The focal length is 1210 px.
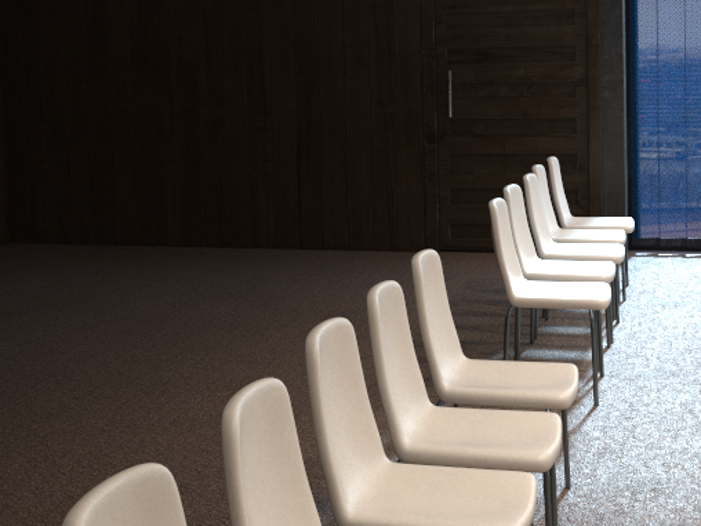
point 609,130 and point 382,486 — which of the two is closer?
point 382,486

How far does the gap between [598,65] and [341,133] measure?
7.02 feet

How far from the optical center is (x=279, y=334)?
7.10m

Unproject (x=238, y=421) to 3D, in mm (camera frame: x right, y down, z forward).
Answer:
(-224, 311, 2441)

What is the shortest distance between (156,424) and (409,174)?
190 inches

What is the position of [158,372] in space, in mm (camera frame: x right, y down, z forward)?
(-996, 556, 6320)

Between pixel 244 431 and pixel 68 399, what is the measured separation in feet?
11.5

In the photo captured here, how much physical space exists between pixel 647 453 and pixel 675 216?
4971 mm

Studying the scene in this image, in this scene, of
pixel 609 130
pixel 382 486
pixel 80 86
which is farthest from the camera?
pixel 80 86

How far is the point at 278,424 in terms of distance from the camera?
8.89 ft

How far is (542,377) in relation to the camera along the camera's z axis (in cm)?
431

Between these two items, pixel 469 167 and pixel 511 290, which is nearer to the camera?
pixel 511 290

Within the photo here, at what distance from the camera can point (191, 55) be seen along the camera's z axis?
10.2 m

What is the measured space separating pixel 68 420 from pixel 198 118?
5.13 m

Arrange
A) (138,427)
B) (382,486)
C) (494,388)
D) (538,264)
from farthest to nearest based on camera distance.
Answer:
(538,264) → (138,427) → (494,388) → (382,486)

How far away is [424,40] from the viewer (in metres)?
9.62

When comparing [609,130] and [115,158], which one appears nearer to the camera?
[609,130]

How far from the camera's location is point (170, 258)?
989 cm

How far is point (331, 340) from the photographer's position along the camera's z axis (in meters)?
3.23

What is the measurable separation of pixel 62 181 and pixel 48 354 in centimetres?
425

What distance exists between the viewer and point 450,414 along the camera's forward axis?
152 inches

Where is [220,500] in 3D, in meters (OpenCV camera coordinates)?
(-0.47, 0.85, 4.50)

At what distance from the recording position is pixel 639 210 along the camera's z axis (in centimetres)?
961
